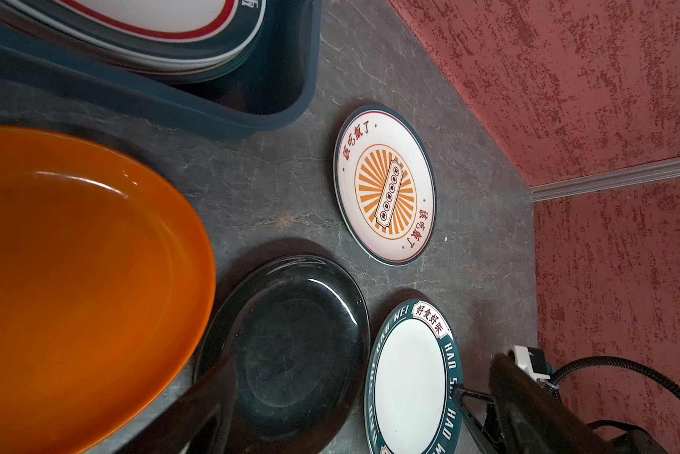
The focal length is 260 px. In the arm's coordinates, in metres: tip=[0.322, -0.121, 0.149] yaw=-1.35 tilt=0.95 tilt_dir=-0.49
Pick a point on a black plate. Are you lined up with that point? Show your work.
Black plate: at (291, 322)
Going straight down, the gripper lands at: (241, 326)
Gap right in the picture ≈ 0.042 m
Gap up in the picture ≈ -0.003 m
Picture right, in the arm's axes = (cos(yaw), sin(yaw)) = (cos(-1.35), sin(-1.35)) = (0.219, -0.976)
Picture up, in the arm's axes = (-sin(yaw), cos(yaw)) = (0.976, 0.219)
Move = gap right * picture right + gap up * picture up = 0.042 * (0.219, -0.976) + (-0.003) * (0.976, 0.219) = (0.006, -0.042) m
Goal = tip + move = (0.322, -0.121) + (0.006, -0.042) = (0.328, -0.163) m
Length of the move = sqrt(0.006^2 + (-0.042)^2) = 0.042 m
Lined up (within 0.02 m)? 0.042 >= 0.02, so no
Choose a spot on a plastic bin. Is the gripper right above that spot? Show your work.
Plastic bin: at (202, 107)
Going straight down, the gripper lands at: (241, 326)
Gap right in the picture ≈ -0.049 m
Gap up in the picture ≈ 0.109 m
Picture right, in the arm's axes = (cos(yaw), sin(yaw)) = (cos(-1.35), sin(-1.35)) = (0.219, -0.976)
Picture up, in the arm's axes = (-sin(yaw), cos(yaw)) = (0.976, 0.219)
Move = gap right * picture right + gap up * picture up = -0.049 * (0.219, -0.976) + 0.109 * (0.976, 0.219) = (0.096, 0.072) m
Goal = tip + move = (0.322, -0.121) + (0.096, 0.072) = (0.418, -0.049) m
Length of the move = sqrt(0.096^2 + 0.072^2) = 0.120 m
Lined up (within 0.02 m)? 0.120 >= 0.02, so no
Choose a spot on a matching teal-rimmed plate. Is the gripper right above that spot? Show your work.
Matching teal-rimmed plate: at (382, 169)
Going straight down, the gripper lands at: (241, 326)
Gap right in the picture ≈ 0.154 m
Gap up in the picture ≈ 0.154 m
Picture right, in the arm's axes = (cos(yaw), sin(yaw)) = (cos(-1.35), sin(-1.35)) = (0.219, -0.976)
Picture up, in the arm's axes = (-sin(yaw), cos(yaw)) = (0.976, 0.219)
Move = gap right * picture right + gap up * picture up = 0.154 * (0.219, -0.976) + 0.154 * (0.976, 0.219) = (0.184, -0.117) m
Goal = tip + move = (0.322, -0.121) + (0.184, -0.117) = (0.506, -0.238) m
Length of the move = sqrt(0.184^2 + (-0.117)^2) = 0.218 m
Lined up (within 0.02 m)? 0.218 >= 0.02, so no
